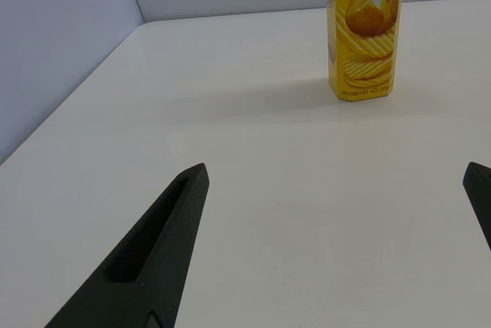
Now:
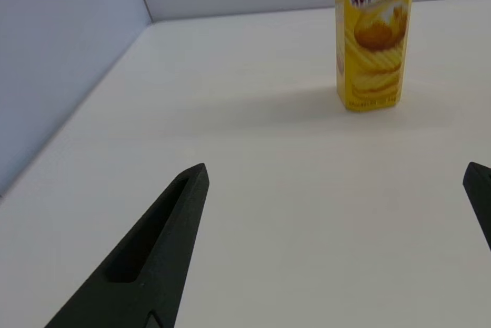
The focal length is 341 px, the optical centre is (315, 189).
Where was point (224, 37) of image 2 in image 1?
[216, 35]
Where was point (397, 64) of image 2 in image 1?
[389, 51]
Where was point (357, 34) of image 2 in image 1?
[348, 18]
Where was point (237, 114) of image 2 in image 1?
[227, 105]
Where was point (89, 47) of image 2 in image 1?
[78, 42]
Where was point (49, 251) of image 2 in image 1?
[25, 239]
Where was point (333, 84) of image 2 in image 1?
[325, 76]
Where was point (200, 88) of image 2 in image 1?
[190, 81]
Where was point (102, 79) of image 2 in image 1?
[91, 74]
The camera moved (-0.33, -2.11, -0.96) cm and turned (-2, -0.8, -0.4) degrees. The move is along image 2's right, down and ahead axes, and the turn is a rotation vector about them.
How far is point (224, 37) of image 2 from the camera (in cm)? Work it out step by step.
Same point in image 1: (216, 35)
Lens distortion: small
With the camera's turn undone = (216, 35) rotated by (2, 0.8, 0.4) degrees = (221, 20)
Parallax in y = 20 - 37 = -17 px
Pixels from centre = 20 - 189 = -169 px
Depth = (focal length * move down - pixels from centre * move ahead) / parallax = (341 * (-2.11) - (-169) * (-0.96)) / (-17) = (-719.51 - 162.24) / (-17) = -881.75 / (-17) = 51.9 cm
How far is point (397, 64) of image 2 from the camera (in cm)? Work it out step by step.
Same point in image 1: (389, 51)
Lens distortion: small
With the camera's turn undone = (389, 51) rotated by (2, 0.8, 0.4) degrees = (396, 37)
Parallax in y = 37 - 64 = -27 px
Pixels from centre = 37 - 189 = -152 px
Depth = (focal length * move down - pixels from centre * move ahead) / parallax = (341 * (-2.11) - (-152) * (-0.96)) / (-27) = (-719.51 - 145.92) / (-27) = -865.43 / (-27) = 32.1 cm
